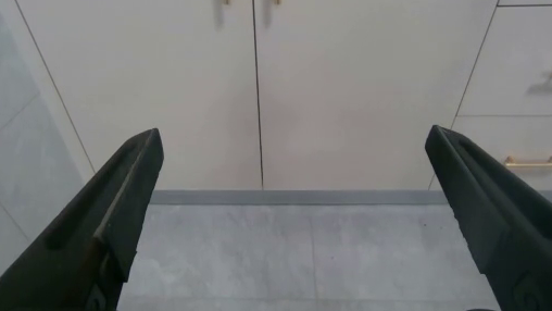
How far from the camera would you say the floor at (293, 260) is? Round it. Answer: 90cm
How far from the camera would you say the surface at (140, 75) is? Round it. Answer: 69cm
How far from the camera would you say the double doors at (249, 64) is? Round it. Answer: 68cm
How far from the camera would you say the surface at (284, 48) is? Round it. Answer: 66cm
